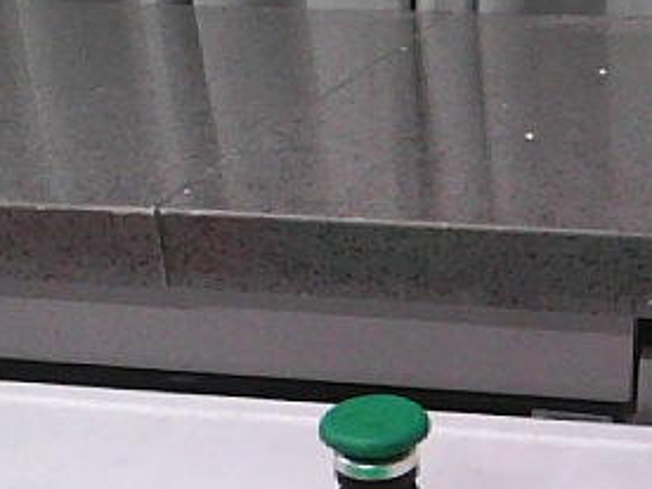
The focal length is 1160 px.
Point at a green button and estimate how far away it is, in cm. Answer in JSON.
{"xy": [374, 426], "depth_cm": 39.6}
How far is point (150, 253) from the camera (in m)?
0.550
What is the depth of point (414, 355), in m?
0.570
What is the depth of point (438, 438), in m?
0.548
